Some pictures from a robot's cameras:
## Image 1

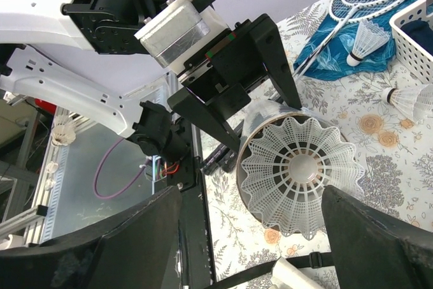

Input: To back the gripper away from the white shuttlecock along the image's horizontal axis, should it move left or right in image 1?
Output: left
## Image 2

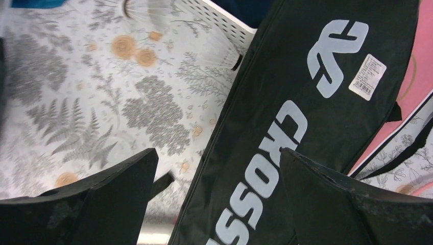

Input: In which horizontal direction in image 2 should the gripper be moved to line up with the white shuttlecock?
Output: left
